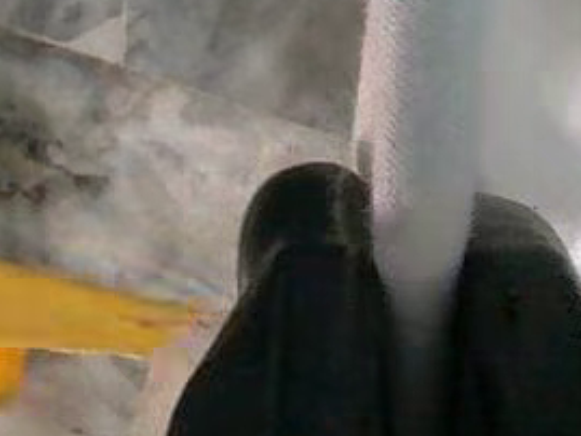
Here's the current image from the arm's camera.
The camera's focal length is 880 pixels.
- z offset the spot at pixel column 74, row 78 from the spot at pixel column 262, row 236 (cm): 107.9
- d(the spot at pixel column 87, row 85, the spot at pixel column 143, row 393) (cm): 40.0
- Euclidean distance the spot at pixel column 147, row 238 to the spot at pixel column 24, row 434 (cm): 33.6
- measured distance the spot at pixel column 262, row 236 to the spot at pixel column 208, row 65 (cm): 97.0
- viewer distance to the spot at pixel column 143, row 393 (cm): 106.1
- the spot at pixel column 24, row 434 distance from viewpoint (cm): 118.1
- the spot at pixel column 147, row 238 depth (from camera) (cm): 106.6
